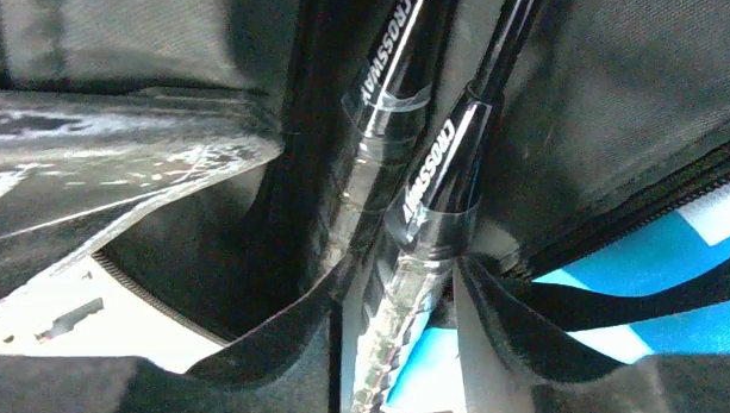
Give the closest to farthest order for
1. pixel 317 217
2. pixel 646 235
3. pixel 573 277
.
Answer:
pixel 646 235
pixel 573 277
pixel 317 217

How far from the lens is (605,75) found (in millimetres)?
108

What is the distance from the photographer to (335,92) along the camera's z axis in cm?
16.9

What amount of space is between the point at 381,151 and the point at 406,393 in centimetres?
13.4

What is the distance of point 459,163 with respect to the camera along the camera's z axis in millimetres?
128

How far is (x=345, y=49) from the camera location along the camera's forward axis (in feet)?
0.525

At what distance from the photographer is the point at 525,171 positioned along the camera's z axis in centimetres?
13.9

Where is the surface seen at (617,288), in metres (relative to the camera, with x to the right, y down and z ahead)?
(0.065, 0.021, 0.128)

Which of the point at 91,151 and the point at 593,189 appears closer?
the point at 91,151

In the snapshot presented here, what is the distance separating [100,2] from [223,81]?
18 millimetres

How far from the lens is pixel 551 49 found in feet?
0.381

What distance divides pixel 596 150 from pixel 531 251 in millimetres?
42

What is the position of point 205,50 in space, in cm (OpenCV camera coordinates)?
(-2.3, -2.3, 7.8)

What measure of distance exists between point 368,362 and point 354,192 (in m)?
0.070

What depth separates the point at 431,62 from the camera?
0.135 m

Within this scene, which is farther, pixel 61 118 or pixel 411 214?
pixel 411 214

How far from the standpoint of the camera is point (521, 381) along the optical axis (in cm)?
6.7

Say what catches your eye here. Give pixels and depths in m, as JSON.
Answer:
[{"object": "black racket shaft", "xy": [429, 173], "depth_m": 0.134}]
